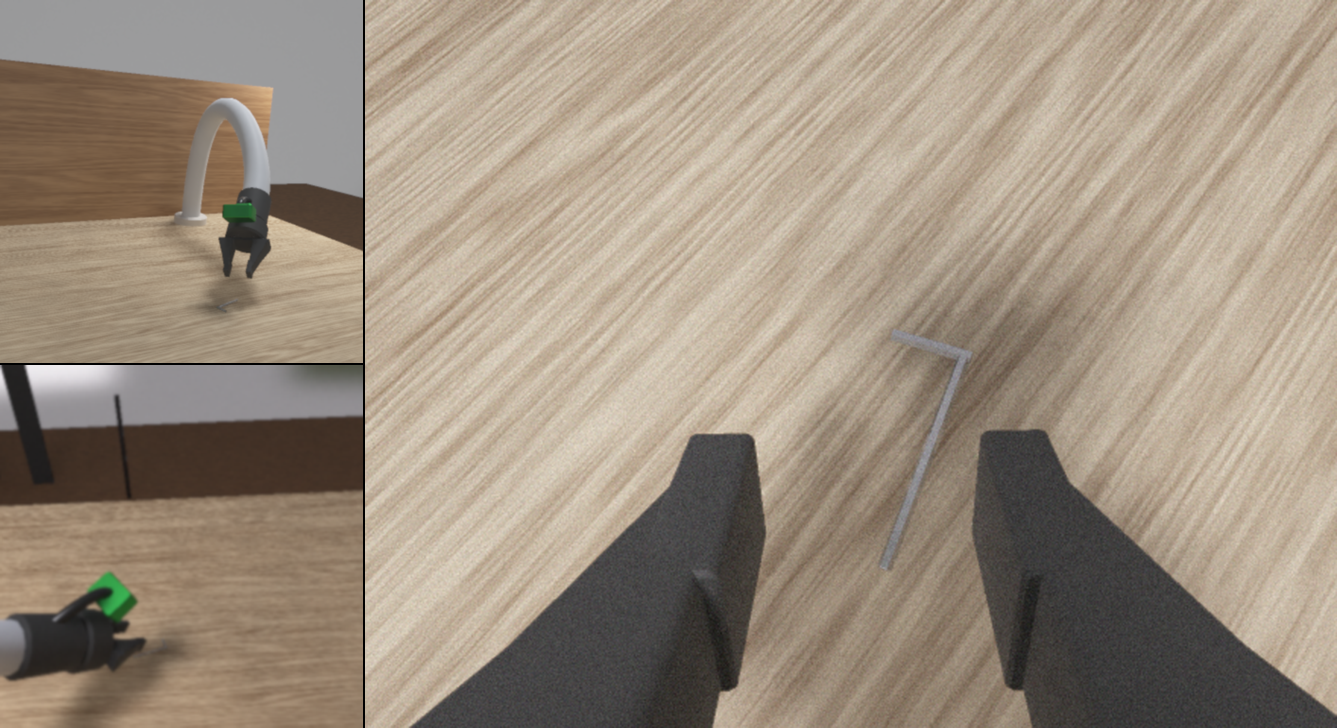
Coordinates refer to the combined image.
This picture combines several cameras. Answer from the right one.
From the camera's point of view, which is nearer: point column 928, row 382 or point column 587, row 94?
Point column 928, row 382.

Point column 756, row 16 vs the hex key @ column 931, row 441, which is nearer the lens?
The hex key @ column 931, row 441.

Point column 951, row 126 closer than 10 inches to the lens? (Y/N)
Y.

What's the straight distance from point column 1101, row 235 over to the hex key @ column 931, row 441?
3 inches.

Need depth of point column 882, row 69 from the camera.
7 inches.

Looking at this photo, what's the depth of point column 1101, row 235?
6 inches.

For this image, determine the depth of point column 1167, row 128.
6 inches.

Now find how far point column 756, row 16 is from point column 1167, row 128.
5 inches.

